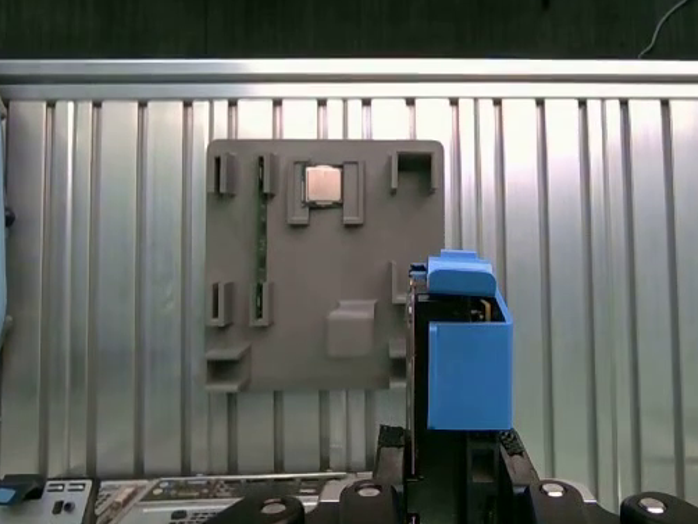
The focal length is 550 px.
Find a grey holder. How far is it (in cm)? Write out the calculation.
Location: (317, 227)
Edges: (324, 141), (324, 388)
Size in pixels = 388 − 141 = 247 px
Physical size ≈ 21.4 cm
Distance = focal length × physical size / size in pixels = 550 × 21.4 / 247 = 47.7 cm
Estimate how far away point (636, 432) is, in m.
0.489
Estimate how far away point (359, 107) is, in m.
0.494
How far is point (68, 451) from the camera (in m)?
0.463
